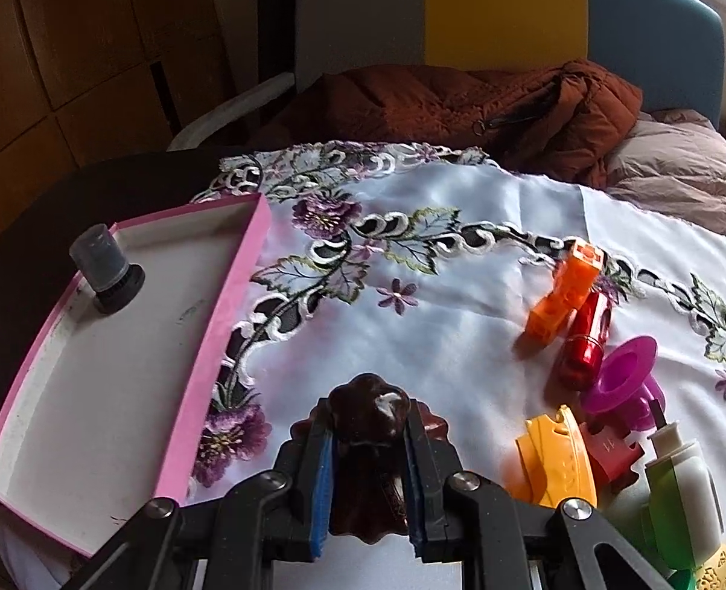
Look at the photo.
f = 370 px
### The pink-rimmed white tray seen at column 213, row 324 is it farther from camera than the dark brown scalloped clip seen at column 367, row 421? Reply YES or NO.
YES

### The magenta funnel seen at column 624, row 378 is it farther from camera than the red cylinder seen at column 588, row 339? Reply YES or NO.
NO

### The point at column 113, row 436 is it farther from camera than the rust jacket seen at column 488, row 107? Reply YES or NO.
NO

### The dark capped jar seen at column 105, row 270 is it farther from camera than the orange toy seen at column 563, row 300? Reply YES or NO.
YES

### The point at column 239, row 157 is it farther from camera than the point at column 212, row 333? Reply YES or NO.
YES

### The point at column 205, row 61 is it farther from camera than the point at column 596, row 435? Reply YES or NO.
YES

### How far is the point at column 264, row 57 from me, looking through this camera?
The point at column 264, row 57 sits about 97.9 centimetres away.

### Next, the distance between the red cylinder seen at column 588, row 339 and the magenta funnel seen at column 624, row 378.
It's about 3.5 centimetres.

